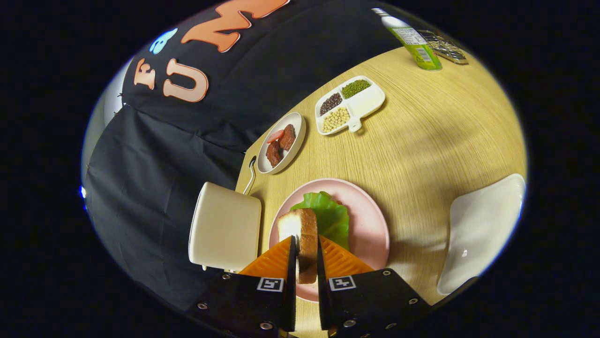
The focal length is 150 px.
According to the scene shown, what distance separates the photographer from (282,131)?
1.371 feet

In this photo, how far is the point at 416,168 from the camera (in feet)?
0.48

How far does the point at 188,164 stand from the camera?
2.552 ft

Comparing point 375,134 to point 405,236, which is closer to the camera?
point 405,236

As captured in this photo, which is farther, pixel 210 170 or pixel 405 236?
pixel 210 170

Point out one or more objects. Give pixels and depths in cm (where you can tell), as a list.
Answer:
- green lettuce leaf [330, 216]: 17.9 cm
- green bottle [414, 44]
- cream toaster [224, 227]: 26.6 cm
- metal rack [445, 46]
- white tray [482, 225]
- pink plate [370, 220]: 15.1 cm

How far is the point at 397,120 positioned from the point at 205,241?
40.6 cm

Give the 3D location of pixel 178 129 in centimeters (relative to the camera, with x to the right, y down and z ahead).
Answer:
(-83.1, -34.6, 72.0)

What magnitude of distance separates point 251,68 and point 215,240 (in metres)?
0.64

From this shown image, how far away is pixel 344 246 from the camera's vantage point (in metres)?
0.15

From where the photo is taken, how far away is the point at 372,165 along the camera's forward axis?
7.72 inches

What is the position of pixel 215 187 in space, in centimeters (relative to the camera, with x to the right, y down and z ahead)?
(-18.8, 3.0, 28.6)

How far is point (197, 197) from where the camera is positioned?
30.57 inches

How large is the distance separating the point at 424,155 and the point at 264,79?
60.7 centimetres

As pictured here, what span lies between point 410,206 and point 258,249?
1.062 ft

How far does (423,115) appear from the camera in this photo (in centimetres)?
15.1

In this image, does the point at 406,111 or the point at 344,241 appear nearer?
the point at 344,241

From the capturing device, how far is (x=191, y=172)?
30.91 inches
